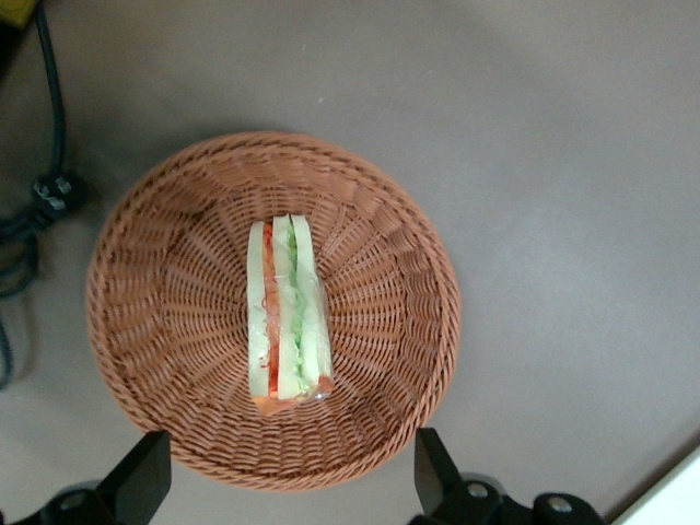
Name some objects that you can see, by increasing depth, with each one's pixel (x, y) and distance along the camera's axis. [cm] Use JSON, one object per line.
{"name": "wrapped sandwich", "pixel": [290, 359], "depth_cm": 27.3}
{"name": "brown wicker basket", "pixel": [166, 307], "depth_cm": 36.6}

